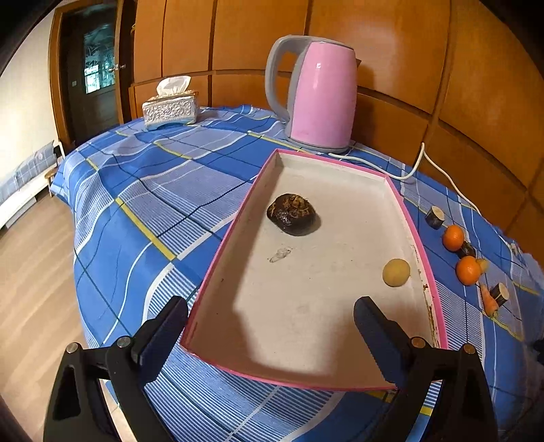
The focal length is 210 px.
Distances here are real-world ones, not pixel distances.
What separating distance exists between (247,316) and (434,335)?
0.156 meters

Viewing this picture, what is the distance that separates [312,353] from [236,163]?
0.300 metres

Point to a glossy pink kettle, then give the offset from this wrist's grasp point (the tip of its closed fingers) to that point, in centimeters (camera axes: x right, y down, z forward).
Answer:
(321, 102), offset (9.6, -28.4, 19.1)

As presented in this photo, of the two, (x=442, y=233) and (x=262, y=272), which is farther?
(x=442, y=233)

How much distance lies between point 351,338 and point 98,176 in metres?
0.440

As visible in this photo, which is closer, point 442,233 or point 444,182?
point 442,233

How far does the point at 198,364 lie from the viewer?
134mm

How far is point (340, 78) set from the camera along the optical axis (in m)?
0.288

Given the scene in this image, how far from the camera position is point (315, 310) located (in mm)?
153

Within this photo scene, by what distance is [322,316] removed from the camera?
0.150 meters

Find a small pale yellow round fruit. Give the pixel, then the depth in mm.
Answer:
(396,272), 163 mm

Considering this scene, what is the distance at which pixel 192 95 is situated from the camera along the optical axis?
47.6 centimetres

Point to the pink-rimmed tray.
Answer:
(406,217)

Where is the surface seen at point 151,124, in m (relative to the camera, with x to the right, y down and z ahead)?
(-0.361, -0.339, 0.494)

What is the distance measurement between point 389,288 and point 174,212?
245 mm

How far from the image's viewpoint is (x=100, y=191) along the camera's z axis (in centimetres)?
25.6

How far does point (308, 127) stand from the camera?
0.363 m

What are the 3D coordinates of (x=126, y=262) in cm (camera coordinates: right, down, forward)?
(-15.2, 2.8, 18.3)

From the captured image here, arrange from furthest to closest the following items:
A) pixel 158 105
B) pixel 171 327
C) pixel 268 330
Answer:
1. pixel 158 105
2. pixel 268 330
3. pixel 171 327

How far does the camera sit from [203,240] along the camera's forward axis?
19.7 centimetres

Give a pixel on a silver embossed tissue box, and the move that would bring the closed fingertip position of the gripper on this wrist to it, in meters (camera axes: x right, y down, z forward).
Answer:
(170, 110), offset (-0.291, -0.402, 0.348)
